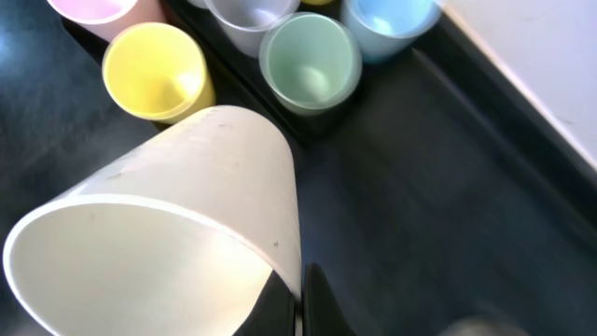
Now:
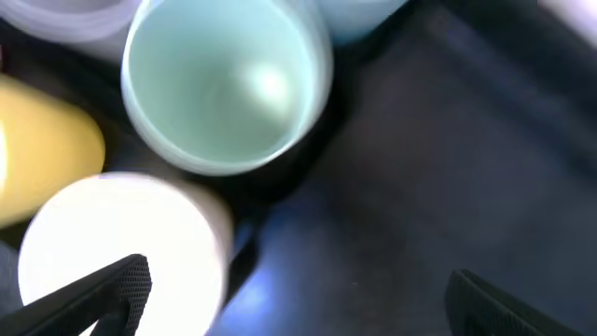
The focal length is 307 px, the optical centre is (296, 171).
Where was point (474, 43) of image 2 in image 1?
[444, 77]
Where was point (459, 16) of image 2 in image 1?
[437, 59]
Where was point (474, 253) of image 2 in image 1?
[427, 205]
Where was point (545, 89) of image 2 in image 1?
[483, 111]
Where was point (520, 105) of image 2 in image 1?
[467, 119]
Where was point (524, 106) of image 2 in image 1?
[470, 120]
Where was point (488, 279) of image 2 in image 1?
[434, 224]
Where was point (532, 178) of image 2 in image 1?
[469, 165]
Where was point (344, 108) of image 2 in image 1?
[361, 101]
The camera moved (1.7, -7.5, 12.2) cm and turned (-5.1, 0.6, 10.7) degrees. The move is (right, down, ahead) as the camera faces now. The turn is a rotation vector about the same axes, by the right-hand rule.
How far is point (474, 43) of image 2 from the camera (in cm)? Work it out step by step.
In image 1: (444, 77)
Lens distortion: small
With the camera's turn undone = (444, 77) rotated by (5.1, -0.6, -10.7) degrees = (422, 20)
Parallax in x = 422 - 474 = -52 px
Pixels from centre = 422 - 296 = 126 px
Depth = (focal length · move right - pixels from centre · move ahead) / parallax = (307 · 1.7 - 126 · 12.2) / (-52) = (521.9 - 1537.2) / (-52) = -1015.3 / (-52) = 19.5 cm
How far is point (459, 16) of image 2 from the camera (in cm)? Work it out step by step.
In image 1: (437, 59)
Lens distortion: small
With the camera's turn undone = (437, 59) rotated by (5.1, -0.6, -10.7) degrees = (412, 2)
Parallax in x = 412 - 459 = -47 px
Pixels from centre = 412 - 296 = 116 px
Depth = (focal length · move right - pixels from centre · move ahead) / parallax = (307 · 1.7 - 116 · 12.2) / (-47) = (521.9 - 1415.2) / (-47) = -893.3 / (-47) = 19.0 cm
